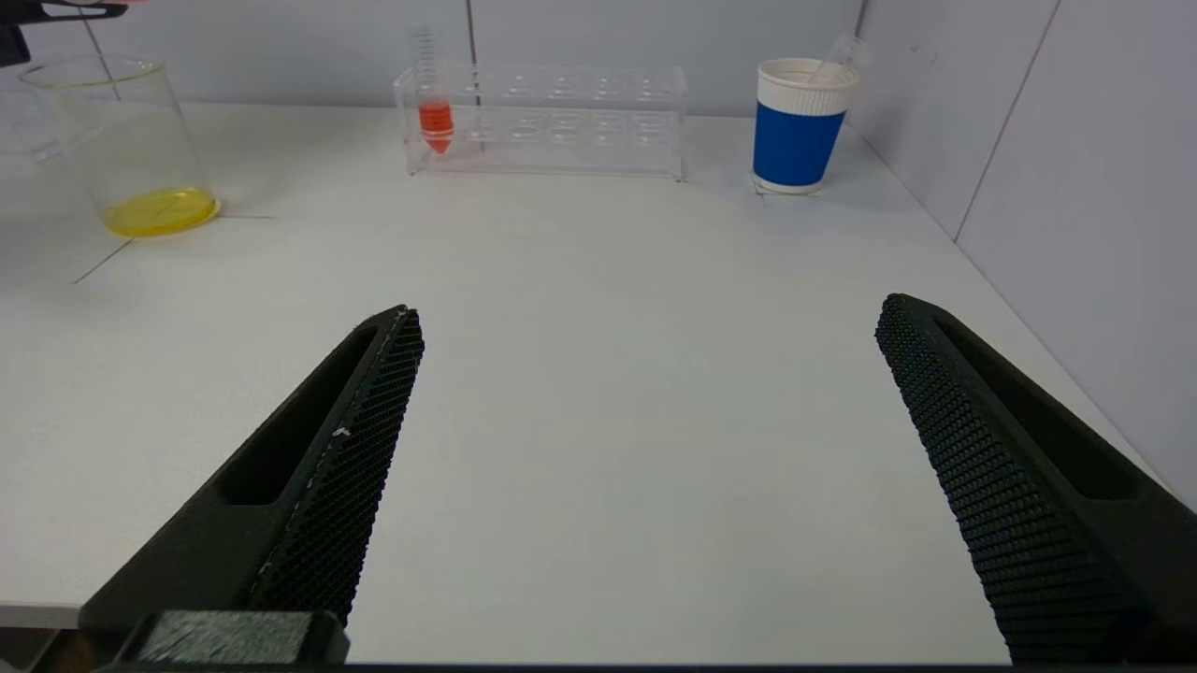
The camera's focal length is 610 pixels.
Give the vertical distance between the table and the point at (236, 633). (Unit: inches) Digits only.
6.1
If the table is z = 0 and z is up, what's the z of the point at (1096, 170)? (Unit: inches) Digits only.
3.7
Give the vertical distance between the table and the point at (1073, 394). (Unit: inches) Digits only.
0.0
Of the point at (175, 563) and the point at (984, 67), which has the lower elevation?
point at (984, 67)
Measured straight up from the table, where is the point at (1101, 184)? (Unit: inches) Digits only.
3.5
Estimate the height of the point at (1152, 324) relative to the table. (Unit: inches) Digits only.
2.0
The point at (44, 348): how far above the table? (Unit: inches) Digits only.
0.0
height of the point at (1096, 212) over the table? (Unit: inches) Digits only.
3.0
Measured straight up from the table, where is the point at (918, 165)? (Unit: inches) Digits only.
0.9
